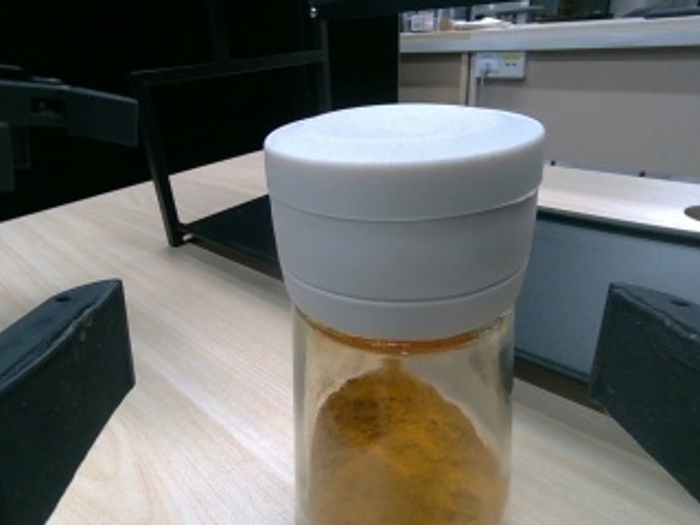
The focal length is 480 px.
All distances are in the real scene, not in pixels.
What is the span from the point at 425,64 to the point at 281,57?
1479 millimetres

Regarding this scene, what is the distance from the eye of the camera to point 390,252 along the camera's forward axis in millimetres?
96

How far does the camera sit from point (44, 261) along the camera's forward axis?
16.84 inches

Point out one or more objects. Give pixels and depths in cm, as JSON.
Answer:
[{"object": "jar", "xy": [403, 329], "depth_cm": 10.4}]

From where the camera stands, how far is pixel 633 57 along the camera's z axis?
1.40m

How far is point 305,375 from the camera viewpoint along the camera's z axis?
0.13 meters

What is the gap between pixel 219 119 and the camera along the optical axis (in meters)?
1.34

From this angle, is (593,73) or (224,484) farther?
(593,73)

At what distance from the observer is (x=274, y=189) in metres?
0.10

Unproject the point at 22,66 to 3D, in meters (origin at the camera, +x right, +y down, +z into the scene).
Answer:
(-0.748, -0.449, 1.027)

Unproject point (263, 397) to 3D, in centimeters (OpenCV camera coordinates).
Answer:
(-4.8, 7.4, 26.0)

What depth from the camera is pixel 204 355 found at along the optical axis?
11.62 inches

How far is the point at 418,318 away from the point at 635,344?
39 mm

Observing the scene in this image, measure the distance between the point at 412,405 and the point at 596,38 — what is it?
1.64 m

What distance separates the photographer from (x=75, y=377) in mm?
70

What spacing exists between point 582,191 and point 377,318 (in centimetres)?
49.5

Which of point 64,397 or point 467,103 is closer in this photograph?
point 64,397

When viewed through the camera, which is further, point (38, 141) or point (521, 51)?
point (521, 51)
